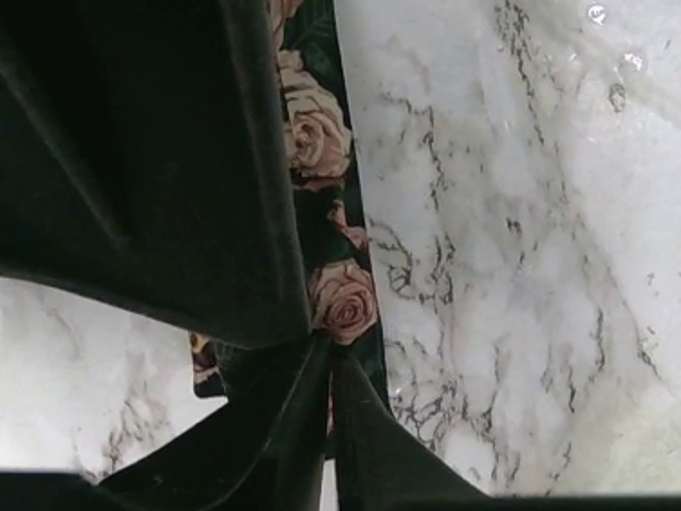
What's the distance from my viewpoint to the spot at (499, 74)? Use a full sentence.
Measured from the camera, the spot at (499, 74) is 15.3 centimeters away.

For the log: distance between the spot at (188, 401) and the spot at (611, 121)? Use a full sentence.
Going straight from the spot at (188, 401) to the spot at (611, 121) covers 12.3 centimeters.

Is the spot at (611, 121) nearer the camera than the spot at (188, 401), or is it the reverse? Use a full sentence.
Of the spot at (611, 121) and the spot at (188, 401), the camera is closer to the spot at (611, 121).

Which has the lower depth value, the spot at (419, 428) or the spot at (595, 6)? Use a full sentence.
Of the spot at (419, 428) and the spot at (595, 6), nearest the camera position is the spot at (595, 6).

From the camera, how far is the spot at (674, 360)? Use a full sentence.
Along the camera's viewing axis, the spot at (674, 360) is 17.7 centimeters out.

